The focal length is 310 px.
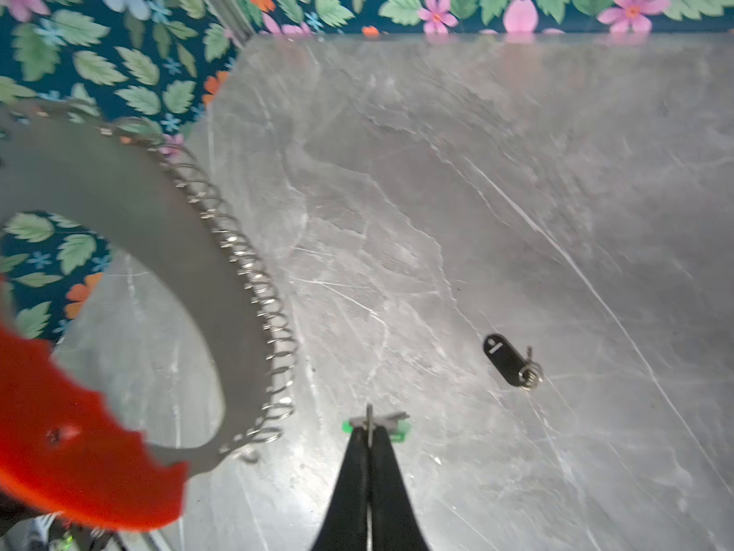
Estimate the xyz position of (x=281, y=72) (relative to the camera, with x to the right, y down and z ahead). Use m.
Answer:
(-0.162, -0.364, 0.579)

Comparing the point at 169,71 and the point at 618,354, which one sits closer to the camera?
the point at 618,354

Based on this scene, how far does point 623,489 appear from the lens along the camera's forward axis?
0.779ft

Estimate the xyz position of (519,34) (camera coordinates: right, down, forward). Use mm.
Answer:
(210, -312, 416)

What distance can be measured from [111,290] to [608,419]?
722 millimetres

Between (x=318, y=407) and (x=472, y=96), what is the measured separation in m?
0.409

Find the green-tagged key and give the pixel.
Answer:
(402, 432)

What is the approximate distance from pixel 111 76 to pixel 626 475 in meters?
0.886

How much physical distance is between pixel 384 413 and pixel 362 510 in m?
0.268

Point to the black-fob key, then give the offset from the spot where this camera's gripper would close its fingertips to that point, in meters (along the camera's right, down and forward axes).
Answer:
[504,359], offset (0.129, 0.025, 0.194)

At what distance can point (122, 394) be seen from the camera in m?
0.462

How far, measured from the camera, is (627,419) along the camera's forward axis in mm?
249

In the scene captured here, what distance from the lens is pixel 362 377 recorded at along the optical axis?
0.338m

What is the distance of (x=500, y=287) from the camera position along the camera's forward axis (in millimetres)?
314

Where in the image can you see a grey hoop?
[145, 215]

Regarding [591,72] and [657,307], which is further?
[591,72]

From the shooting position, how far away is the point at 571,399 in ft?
0.871

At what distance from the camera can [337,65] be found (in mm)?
524

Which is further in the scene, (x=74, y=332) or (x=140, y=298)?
(x=74, y=332)

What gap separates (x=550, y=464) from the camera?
0.258 m
